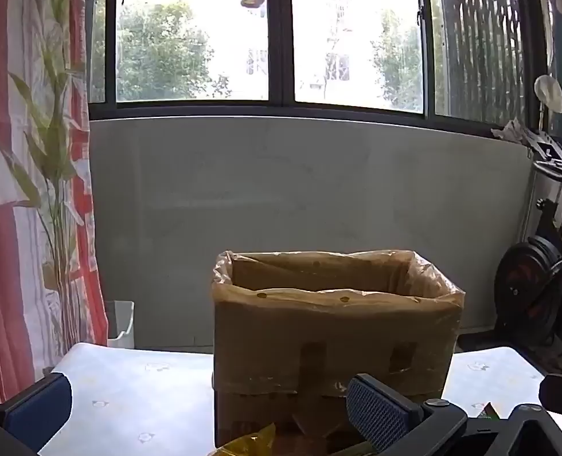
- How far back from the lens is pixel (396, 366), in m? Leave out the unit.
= 0.48
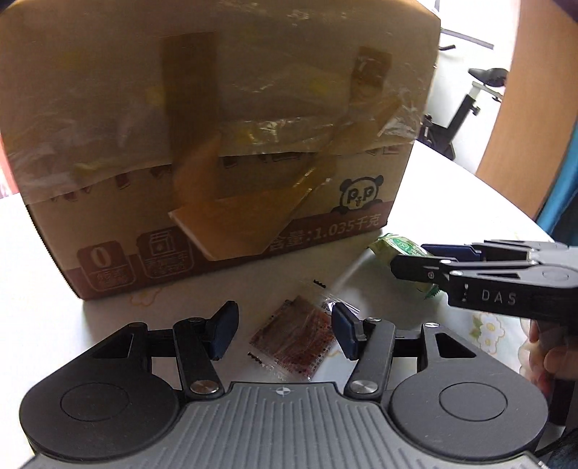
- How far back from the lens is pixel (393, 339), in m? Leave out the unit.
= 0.09
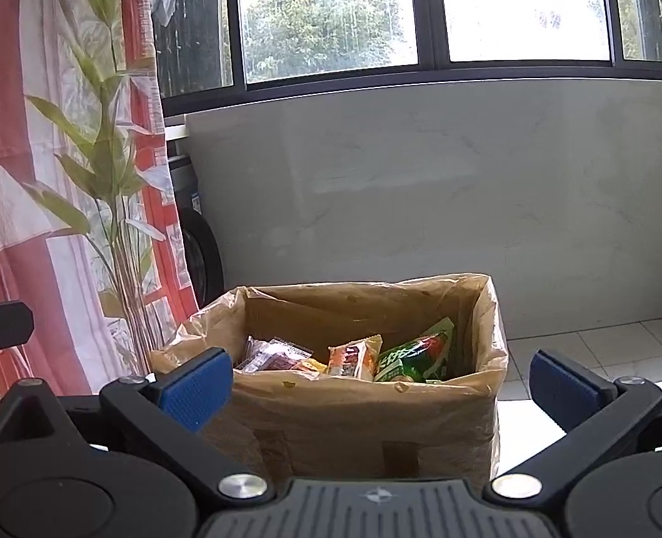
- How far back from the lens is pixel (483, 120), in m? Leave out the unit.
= 1.48
